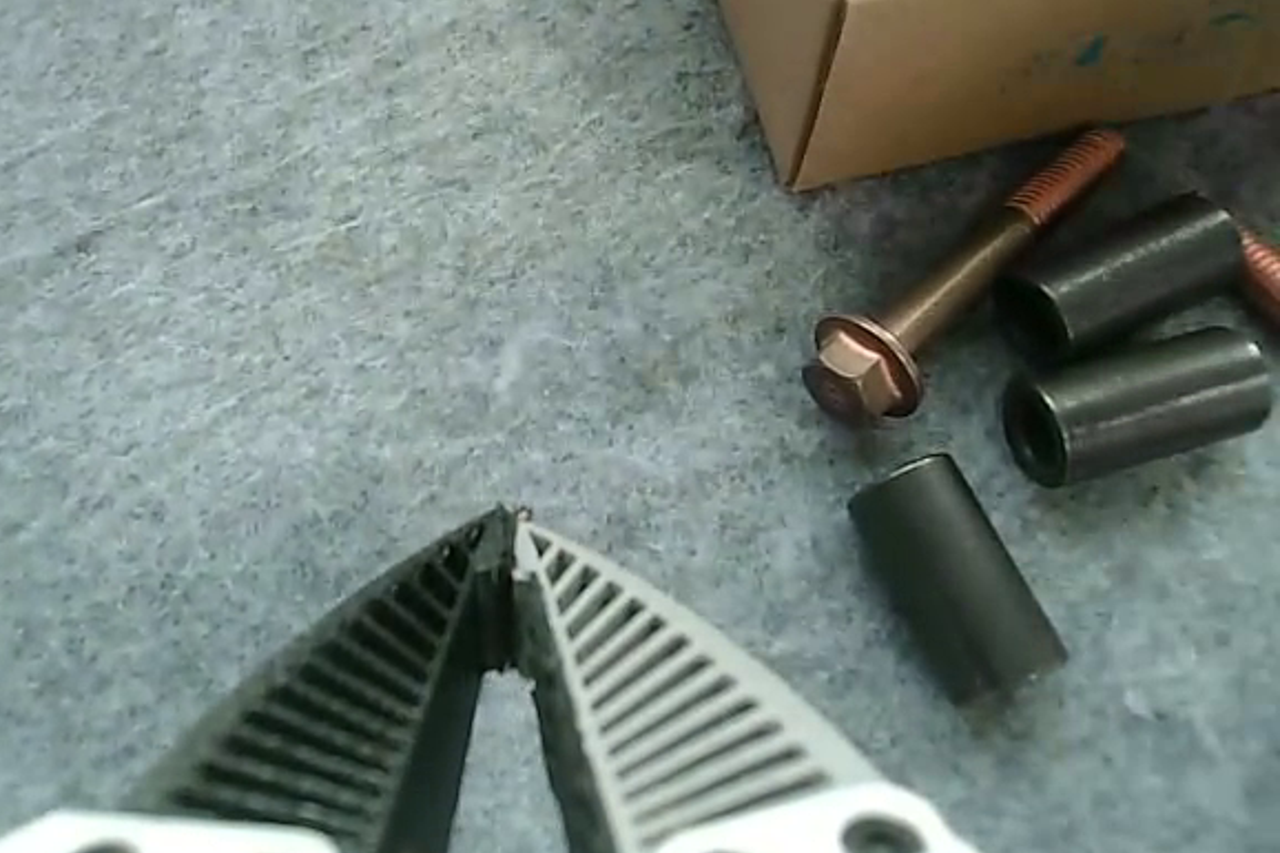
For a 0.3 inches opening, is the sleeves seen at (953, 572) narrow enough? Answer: No
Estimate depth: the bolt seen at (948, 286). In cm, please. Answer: Maybe 16.5 centimetres.
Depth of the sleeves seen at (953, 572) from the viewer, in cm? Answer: It's 14.5 centimetres away.
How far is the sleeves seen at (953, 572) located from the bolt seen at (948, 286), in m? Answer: Around 0.048 metres, point to point.
